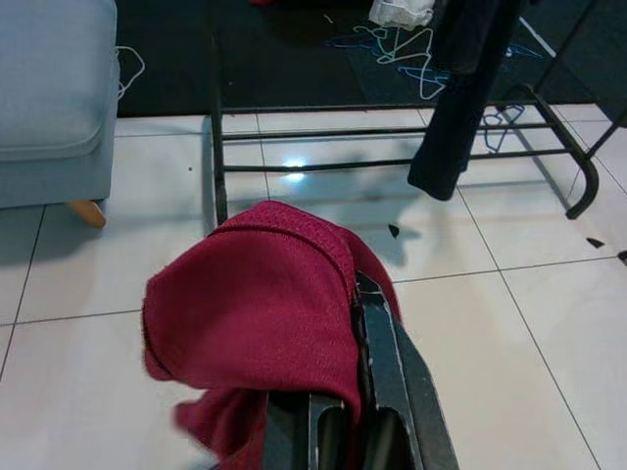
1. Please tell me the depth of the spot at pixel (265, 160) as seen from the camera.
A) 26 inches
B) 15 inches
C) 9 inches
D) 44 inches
D
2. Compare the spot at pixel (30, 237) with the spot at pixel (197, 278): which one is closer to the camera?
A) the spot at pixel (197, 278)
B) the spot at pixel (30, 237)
A
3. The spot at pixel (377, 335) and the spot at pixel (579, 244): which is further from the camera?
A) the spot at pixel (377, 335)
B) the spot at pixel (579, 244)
B
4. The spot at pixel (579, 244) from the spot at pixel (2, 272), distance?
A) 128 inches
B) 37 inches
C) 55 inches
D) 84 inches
C
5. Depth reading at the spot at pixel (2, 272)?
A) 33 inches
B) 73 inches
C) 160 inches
A
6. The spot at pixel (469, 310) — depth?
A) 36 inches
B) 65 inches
A
